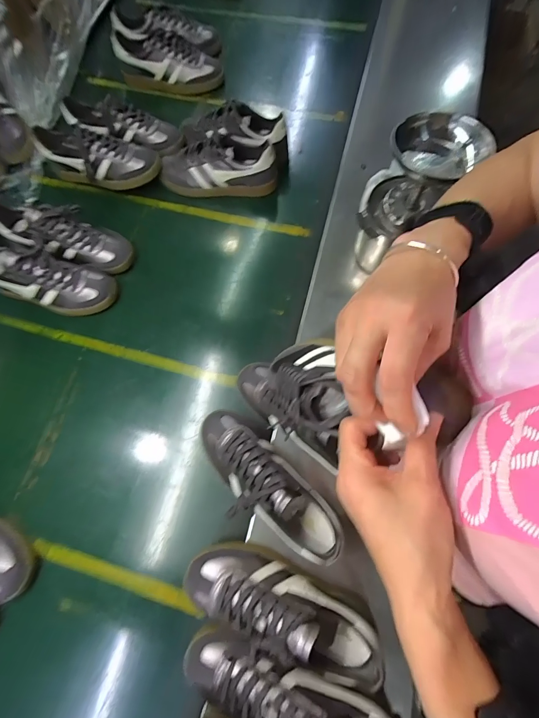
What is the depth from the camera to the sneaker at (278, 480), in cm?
47.7
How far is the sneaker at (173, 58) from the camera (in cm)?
85.6
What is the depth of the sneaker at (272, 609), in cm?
42.7
